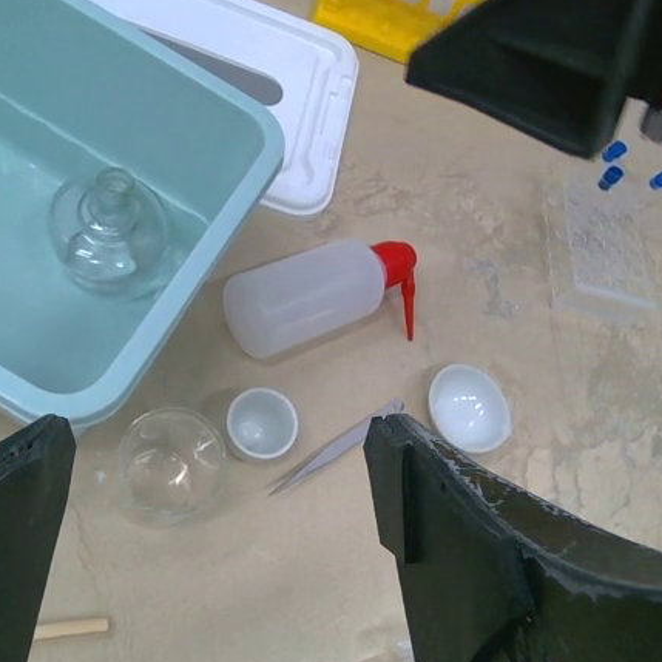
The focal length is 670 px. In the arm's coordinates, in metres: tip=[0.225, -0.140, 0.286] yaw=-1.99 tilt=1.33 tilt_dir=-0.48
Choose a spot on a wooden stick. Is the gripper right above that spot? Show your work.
Wooden stick: pixel (84, 627)
Where the gripper would land: (126, 578)
Gap right in the image ≈ -0.021 m
Gap up in the image ≈ -0.027 m
Image right, in the arm's axes = (cos(yaw), sin(yaw)) = (cos(-1.99), sin(-1.99)) = (-0.407, -0.913)
Image up, in the arm's axes = (-sin(yaw), cos(yaw)) = (0.913, -0.407)
Move = gap right × image right + gap up × image up = -0.021 × (-0.407, -0.913) + (-0.027) × (0.913, -0.407) = (-0.016, 0.030) m
New position = tip + move = (0.225, -0.140) + (-0.016, 0.030) = (0.209, -0.110) m
Length of the move = √((-0.016)² + 0.030²) = 0.034 m
Lined up (within 0.02 m)? 0.034 ≥ 0.02, so no
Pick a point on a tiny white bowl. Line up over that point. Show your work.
Tiny white bowl: pixel (465, 397)
Where the gripper would land: (126, 578)
Gap right in the image ≈ 0.230 m
Gap up in the image ≈ 0.131 m
Image right, in the arm's axes = (cos(yaw), sin(yaw)) = (cos(-1.99), sin(-1.99)) = (-0.407, -0.913)
Image up, in the arm's axes = (-sin(yaw), cos(yaw)) = (0.913, -0.407)
Move = gap right × image right + gap up × image up = 0.230 × (-0.407, -0.913) + 0.131 × (0.913, -0.407) = (0.026, -0.263) m
New position = tip + move = (0.225, -0.140) + (0.026, -0.263) = (0.251, -0.403) m
Length of the move = √(0.026² + (-0.263)²) = 0.264 m
Lined up to begin with (within 0.02 m)? 0.264 ≥ 0.02, so no
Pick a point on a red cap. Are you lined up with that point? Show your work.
Red cap: pixel (397, 253)
Where the gripper would land: (126, 578)
Gap right in the image ≈ 0.170 m
Gap up in the image ≈ 0.225 m
Image right, in the arm's axes = (cos(yaw), sin(yaw)) = (cos(-1.99), sin(-1.99)) = (-0.407, -0.913)
Image up, in the arm's axes = (-sin(yaw), cos(yaw)) = (0.913, -0.407)
Move = gap right × image right + gap up × image up = 0.170 × (-0.407, -0.913) + 0.225 × (0.913, -0.407) = (0.136, -0.247) m
New position = tip + move = (0.225, -0.140) + (0.136, -0.247) = (0.361, -0.387) m
Length of the move = √(0.136² + (-0.247)²) = 0.282 m
Lined up (within 0.02 m)? 0.282 ≥ 0.02, so no
